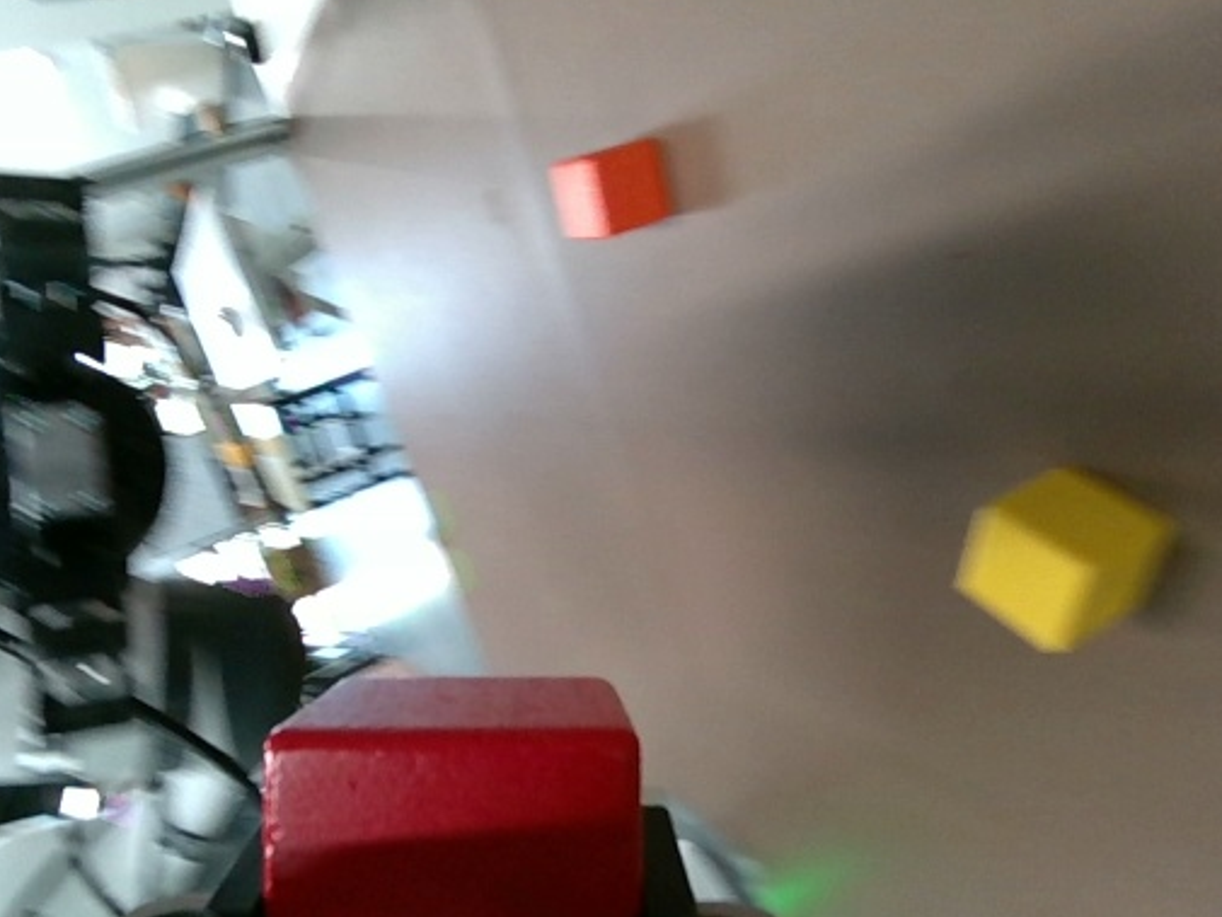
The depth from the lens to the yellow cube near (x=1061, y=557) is 0.36m.
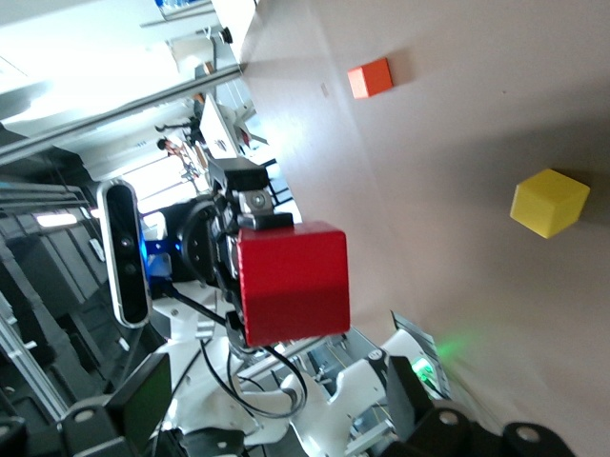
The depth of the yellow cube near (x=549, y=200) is 0.38m.
